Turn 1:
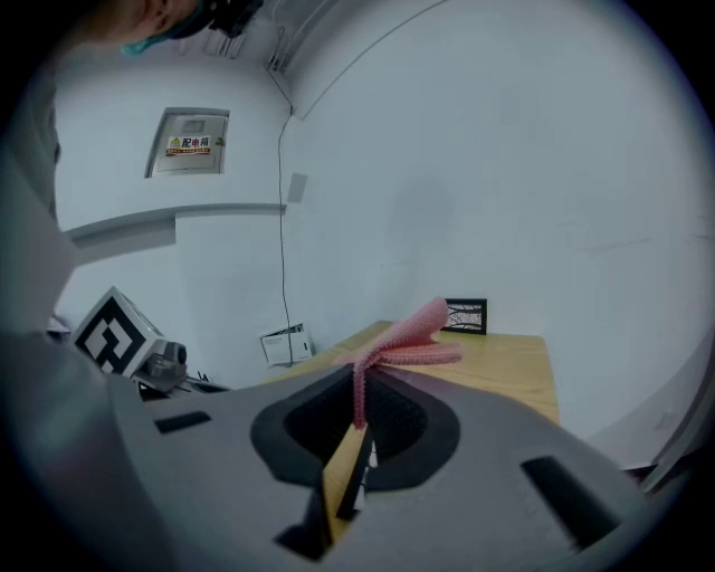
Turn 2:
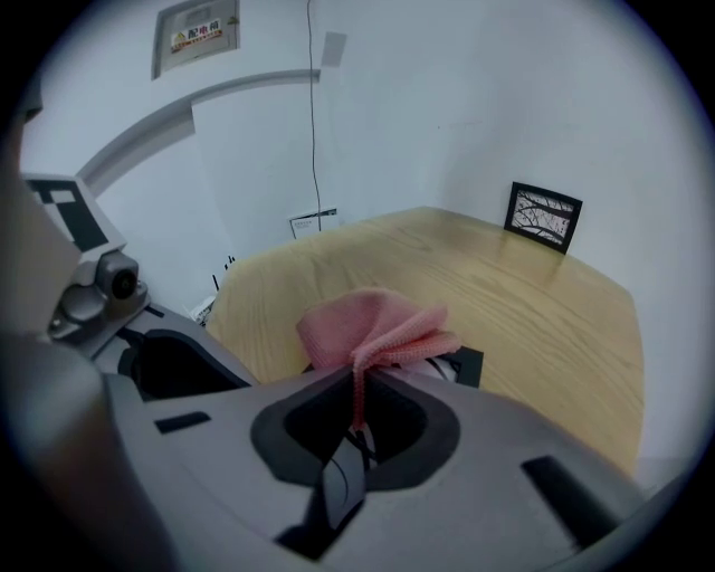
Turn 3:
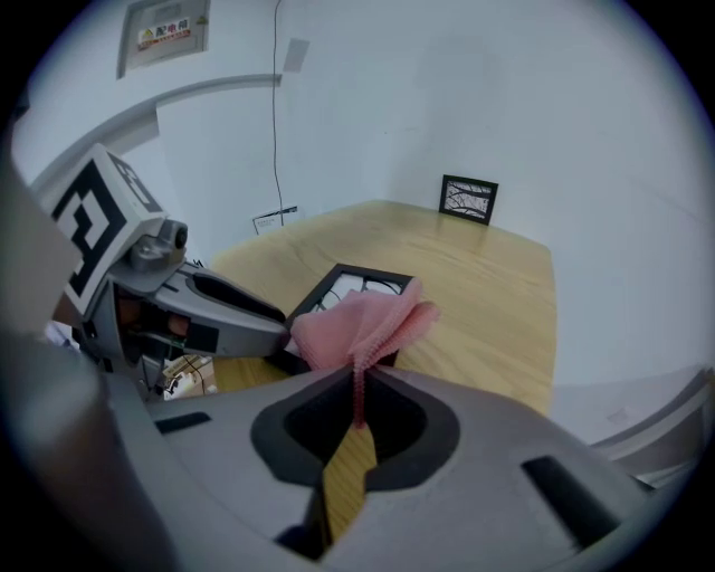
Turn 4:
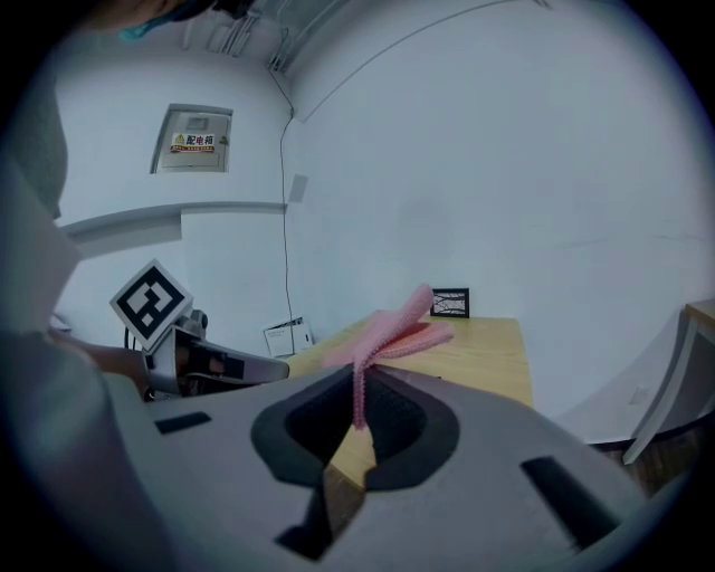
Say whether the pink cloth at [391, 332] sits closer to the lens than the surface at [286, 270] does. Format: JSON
{"estimate": true}

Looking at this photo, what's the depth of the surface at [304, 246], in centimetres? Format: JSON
{"estimate_cm": 115.9}

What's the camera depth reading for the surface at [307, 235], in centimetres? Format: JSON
{"estimate_cm": 111.3}

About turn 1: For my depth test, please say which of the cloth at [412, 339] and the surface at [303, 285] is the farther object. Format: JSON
{"estimate": "surface at [303, 285]"}

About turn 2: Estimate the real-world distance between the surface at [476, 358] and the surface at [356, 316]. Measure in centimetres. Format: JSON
{"estimate_cm": 9.7}

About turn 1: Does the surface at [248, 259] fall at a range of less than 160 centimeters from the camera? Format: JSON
{"estimate": true}

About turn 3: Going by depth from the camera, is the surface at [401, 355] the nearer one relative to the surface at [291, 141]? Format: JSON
{"estimate": true}

